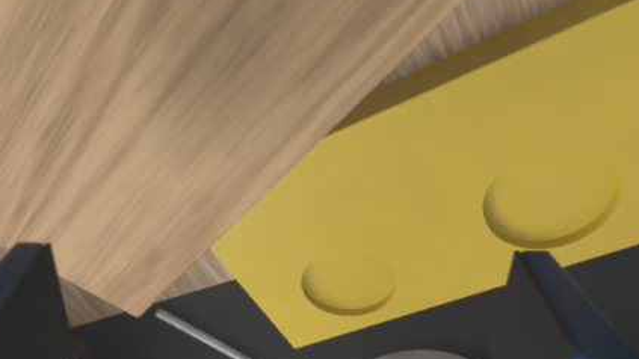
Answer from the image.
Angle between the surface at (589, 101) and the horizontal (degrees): 0
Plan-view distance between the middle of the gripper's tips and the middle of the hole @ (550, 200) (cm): 12
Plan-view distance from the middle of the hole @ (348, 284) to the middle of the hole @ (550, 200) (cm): 9
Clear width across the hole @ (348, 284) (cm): 4
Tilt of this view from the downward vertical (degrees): 35
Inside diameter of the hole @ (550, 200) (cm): 5
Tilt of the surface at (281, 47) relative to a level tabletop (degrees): 0
